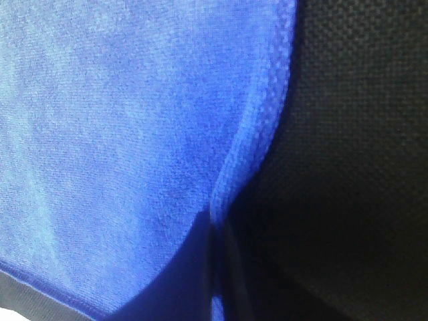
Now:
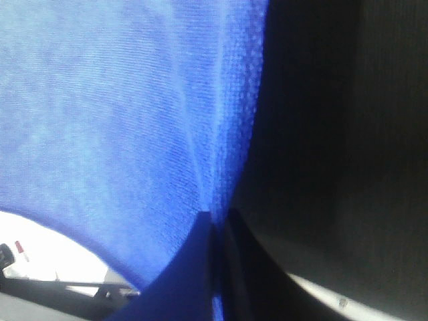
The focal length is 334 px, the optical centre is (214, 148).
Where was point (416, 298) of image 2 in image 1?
out of view
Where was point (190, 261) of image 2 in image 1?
on the gripper
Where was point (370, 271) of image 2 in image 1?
out of view
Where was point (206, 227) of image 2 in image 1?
on the gripper
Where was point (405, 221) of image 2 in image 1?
out of view
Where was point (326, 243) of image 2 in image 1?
out of view
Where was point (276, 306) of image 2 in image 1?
on the gripper
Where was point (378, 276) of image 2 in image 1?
out of view
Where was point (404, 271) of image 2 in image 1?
out of view
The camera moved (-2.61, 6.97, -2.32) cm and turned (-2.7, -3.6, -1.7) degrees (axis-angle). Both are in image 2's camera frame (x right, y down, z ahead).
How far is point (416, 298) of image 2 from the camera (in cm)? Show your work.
Match in image 1: out of view, so can't triangulate
Depth by eye ≈ 14.8 cm
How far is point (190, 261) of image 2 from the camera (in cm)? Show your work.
Match in image 1: it moves with the camera, so can't triangulate
Depth by eye ≈ 8.3 cm
